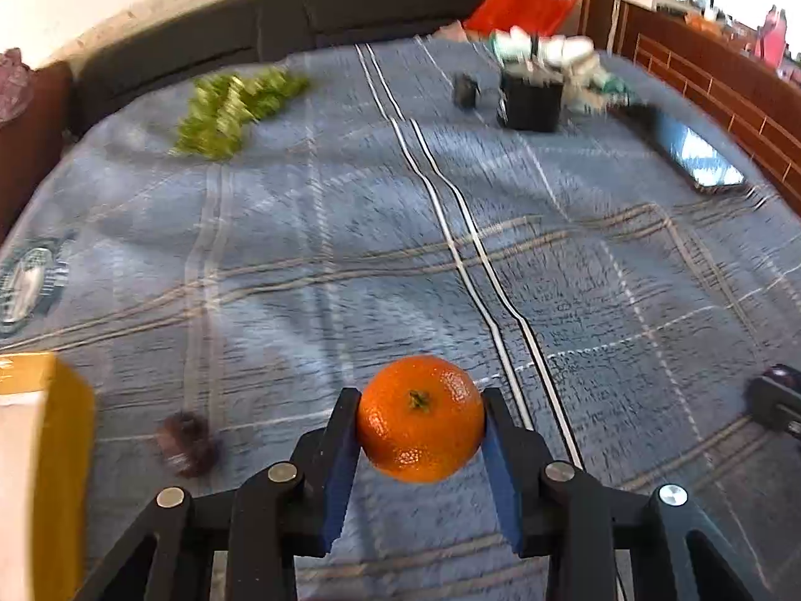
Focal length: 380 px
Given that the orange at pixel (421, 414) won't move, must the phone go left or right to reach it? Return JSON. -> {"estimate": "left"}
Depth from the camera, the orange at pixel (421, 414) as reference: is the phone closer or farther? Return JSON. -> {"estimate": "farther"}
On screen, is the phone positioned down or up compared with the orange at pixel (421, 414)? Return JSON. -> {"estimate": "up"}
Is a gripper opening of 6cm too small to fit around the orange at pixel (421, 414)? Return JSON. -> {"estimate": false}
